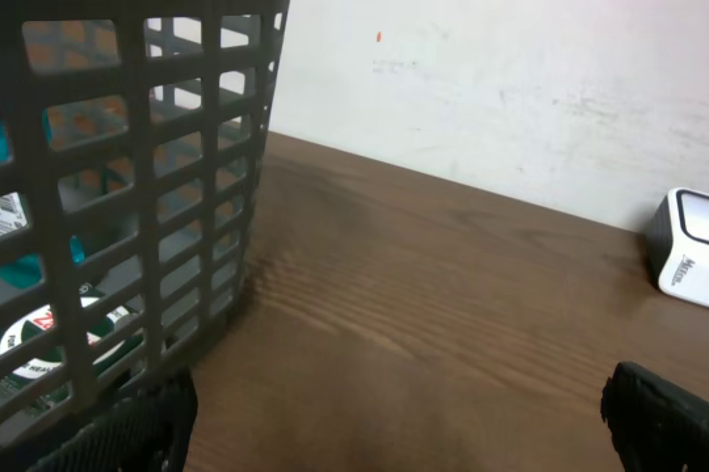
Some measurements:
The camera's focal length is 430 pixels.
Relative to my gripper, is the blue mouthwash bottle at [21, 274] on the left or the right? Return JSON.
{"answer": "left"}
Distance from the jaw tips to the blue mouthwash bottle at [21, 274] along the approach axis? (in cm) Return JSON.
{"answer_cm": 16.1}
